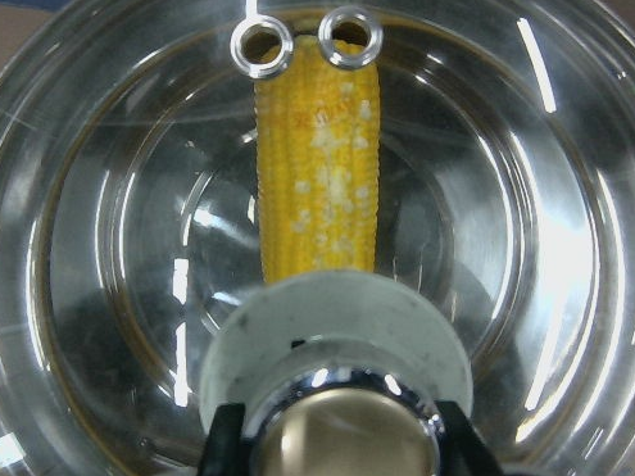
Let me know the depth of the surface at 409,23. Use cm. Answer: 20.8 cm
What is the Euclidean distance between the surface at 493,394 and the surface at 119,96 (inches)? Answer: 7.7 in
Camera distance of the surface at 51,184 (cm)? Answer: 19.8 cm
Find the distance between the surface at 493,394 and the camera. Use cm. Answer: 26.6 cm
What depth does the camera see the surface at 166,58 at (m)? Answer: 0.194 m
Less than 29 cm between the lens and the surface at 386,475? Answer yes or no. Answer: yes
